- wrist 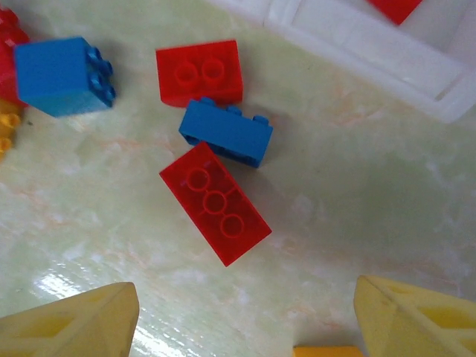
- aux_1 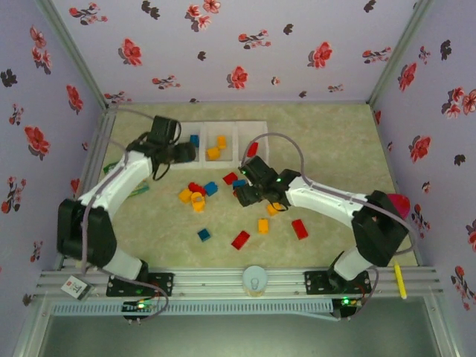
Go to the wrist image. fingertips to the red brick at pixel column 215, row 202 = 8 centimetres
